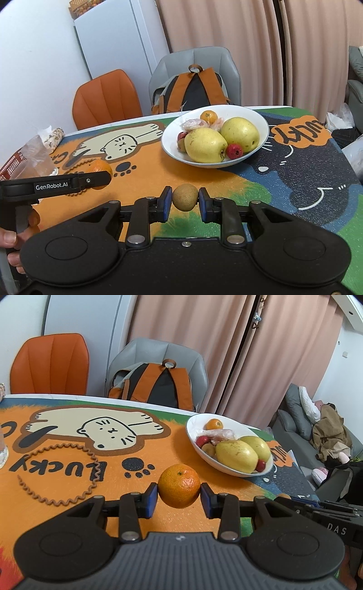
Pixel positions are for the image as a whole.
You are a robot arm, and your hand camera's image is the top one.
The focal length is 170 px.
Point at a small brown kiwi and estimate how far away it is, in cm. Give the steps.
Location: (185, 196)
Endpoints: (185, 183), (185, 212)
Span in pixels = 212 - 183 = 29 px
Physical span ≈ 2.3 cm
Depth = focal length × physical span / span in pixels = 170 × 2.3 / 29 = 13.5 cm
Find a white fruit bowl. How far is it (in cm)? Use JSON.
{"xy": [261, 118], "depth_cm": 30.9}
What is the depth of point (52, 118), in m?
0.764
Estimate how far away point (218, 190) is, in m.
0.247
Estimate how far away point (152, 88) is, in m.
0.827
